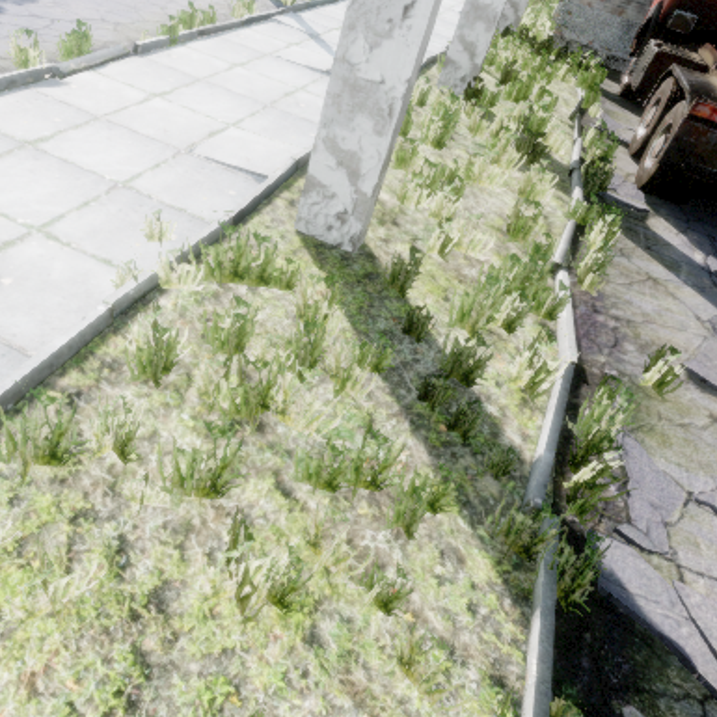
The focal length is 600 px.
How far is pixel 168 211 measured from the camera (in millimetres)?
4900

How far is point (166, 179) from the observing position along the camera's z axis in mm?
5267

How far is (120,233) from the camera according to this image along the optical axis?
4496 mm

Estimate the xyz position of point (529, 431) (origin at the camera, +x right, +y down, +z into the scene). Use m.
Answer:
(1.14, 0.45, 4.16)

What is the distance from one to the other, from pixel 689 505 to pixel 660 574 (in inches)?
27.1

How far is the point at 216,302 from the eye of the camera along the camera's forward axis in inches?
166

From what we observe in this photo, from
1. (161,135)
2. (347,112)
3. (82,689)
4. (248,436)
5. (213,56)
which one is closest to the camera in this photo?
(82,689)

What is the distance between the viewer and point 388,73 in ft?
13.7

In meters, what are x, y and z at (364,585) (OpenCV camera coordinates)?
(0.02, 1.05, 3.01)

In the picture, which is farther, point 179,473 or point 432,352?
point 432,352

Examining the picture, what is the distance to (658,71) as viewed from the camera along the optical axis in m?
9.74

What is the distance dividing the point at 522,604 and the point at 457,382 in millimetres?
1523

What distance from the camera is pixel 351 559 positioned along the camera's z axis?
3120 mm

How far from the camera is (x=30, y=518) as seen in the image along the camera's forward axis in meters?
2.79

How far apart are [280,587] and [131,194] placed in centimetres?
363

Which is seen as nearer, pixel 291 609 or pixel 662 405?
pixel 291 609

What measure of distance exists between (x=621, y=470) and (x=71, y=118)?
580 cm

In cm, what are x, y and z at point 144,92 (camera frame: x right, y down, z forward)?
(-254, -317, 657)

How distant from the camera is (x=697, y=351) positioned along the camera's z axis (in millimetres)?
5534

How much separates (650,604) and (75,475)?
3013 mm

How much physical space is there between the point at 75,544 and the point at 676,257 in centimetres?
680

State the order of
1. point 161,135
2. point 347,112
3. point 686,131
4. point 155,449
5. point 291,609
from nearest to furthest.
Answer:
point 291,609 → point 155,449 → point 347,112 → point 161,135 → point 686,131

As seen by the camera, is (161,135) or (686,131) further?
(686,131)
